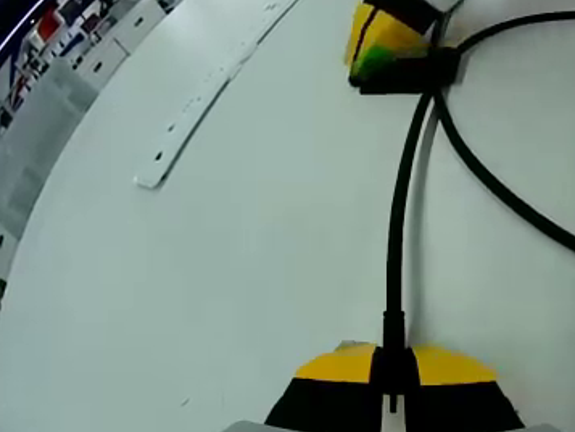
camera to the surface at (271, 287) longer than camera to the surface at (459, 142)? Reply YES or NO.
YES.

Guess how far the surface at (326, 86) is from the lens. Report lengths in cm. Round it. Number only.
23

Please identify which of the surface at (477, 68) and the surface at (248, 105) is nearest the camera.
surface at (477, 68)

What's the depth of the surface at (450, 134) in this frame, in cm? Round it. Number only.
15

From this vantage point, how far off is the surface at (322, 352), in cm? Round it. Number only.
14

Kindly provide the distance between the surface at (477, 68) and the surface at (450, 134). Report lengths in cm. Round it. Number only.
6

